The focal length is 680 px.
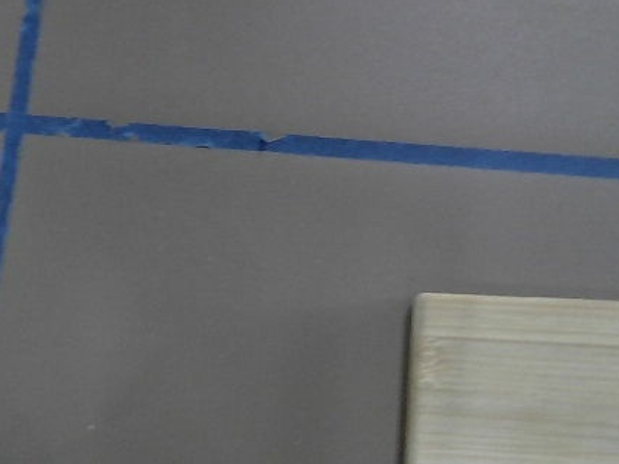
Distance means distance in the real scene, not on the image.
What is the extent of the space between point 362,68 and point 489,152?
0.076 metres

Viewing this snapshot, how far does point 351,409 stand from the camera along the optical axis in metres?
0.321

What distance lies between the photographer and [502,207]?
0.330m

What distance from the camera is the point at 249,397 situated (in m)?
0.324

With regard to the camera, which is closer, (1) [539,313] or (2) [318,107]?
(1) [539,313]

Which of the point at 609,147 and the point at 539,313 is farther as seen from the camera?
the point at 609,147

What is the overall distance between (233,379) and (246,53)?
0.164 metres

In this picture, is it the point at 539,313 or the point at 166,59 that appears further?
the point at 166,59

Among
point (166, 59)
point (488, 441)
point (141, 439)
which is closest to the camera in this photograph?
point (488, 441)

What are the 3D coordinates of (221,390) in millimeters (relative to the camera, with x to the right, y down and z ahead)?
(-42, 76, 325)

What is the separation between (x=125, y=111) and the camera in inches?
13.62

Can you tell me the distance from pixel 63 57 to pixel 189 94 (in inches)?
2.75

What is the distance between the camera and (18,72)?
0.352m

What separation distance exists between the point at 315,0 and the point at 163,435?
0.756 ft

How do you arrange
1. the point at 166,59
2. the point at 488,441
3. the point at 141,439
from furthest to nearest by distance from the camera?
the point at 166,59 → the point at 141,439 → the point at 488,441

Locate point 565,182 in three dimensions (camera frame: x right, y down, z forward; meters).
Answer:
(0.124, -0.024, 0.330)

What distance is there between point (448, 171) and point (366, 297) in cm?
7.4

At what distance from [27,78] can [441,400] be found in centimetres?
26.3

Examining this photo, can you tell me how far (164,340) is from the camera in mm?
330

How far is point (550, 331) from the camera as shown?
305mm

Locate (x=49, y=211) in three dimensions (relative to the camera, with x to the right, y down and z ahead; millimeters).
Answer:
(-132, -10, 341)

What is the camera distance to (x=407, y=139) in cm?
33.7

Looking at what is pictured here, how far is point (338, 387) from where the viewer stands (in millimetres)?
322
